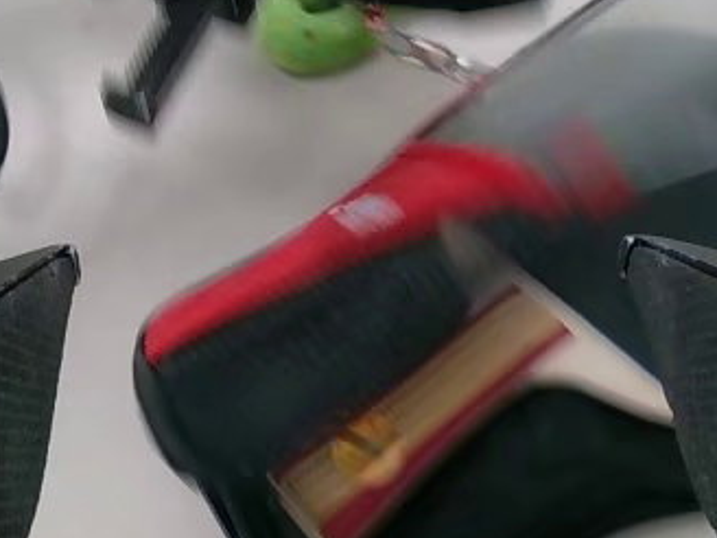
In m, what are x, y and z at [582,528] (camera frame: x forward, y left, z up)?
(0.241, -0.058, -0.068)

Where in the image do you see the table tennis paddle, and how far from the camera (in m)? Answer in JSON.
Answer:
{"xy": [412, 425], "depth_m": 0.242}

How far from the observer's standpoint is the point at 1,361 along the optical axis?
3.04 inches

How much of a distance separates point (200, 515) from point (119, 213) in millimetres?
114

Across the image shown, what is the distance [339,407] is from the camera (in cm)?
23.6

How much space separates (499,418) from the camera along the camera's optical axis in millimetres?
252

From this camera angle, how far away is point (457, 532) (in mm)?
238

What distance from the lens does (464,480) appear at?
0.806 ft

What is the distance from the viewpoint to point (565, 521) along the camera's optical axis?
241 millimetres

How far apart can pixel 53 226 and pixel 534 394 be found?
0.580 ft

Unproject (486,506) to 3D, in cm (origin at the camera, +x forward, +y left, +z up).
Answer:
(24.1, -3.3, -6.3)

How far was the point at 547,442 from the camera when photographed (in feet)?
0.821

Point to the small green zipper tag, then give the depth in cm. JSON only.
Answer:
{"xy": [311, 29], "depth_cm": 33.5}

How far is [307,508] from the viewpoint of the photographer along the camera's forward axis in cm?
23.4
